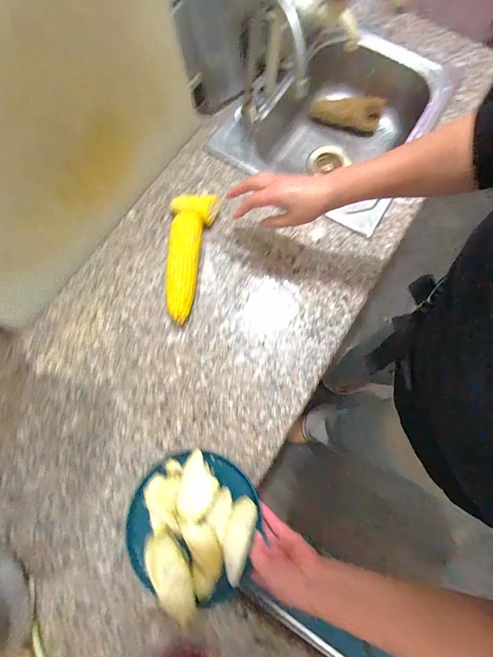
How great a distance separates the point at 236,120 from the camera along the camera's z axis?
65.3 centimetres

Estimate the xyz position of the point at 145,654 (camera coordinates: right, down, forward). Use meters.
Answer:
(-0.146, 0.474, 0.449)

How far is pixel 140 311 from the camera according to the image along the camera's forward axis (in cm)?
57.2

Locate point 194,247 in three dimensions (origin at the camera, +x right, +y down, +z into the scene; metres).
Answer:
(-0.094, -0.148, 0.562)

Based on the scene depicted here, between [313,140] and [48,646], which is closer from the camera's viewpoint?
[48,646]

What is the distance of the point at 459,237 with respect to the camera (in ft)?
3.766

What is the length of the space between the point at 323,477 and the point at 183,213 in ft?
3.436

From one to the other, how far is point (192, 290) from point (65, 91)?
37.0 centimetres

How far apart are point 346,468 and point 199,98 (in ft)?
3.957

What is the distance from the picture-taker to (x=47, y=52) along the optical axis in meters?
0.441

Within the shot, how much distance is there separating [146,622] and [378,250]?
731 mm

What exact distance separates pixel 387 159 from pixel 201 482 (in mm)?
524

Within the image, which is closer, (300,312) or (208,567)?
(208,567)

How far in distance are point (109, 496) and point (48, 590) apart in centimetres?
14.5

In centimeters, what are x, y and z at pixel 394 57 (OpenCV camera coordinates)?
(34.2, -62.3, 71.1)

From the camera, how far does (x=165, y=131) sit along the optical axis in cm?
61.5

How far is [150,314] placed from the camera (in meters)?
0.571

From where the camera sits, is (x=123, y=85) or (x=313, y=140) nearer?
(x=123, y=85)

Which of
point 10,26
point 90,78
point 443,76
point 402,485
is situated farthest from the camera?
point 402,485

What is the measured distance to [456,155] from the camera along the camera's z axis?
38.3 centimetres

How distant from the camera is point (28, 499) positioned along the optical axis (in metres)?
0.486

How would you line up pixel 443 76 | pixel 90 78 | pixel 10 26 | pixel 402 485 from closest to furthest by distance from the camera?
pixel 10 26
pixel 90 78
pixel 443 76
pixel 402 485

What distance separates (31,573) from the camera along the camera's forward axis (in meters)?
0.459
